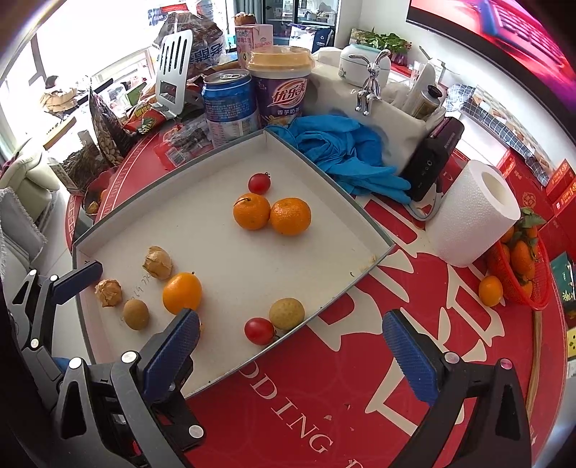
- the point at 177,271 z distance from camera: 19.5cm
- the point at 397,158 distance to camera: 22.4cm
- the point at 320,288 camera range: 19.3cm
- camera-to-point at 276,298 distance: 18.8cm
